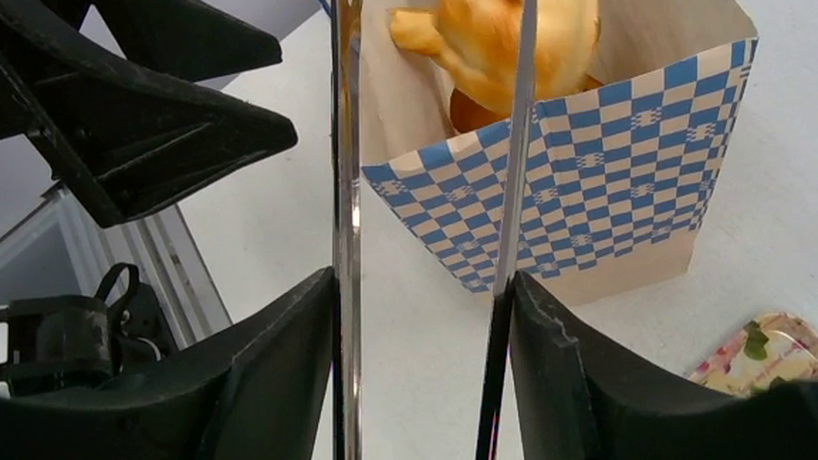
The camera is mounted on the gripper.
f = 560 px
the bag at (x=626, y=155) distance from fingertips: 14 cm.
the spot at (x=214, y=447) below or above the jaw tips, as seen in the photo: Below.
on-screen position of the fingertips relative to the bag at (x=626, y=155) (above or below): Below.
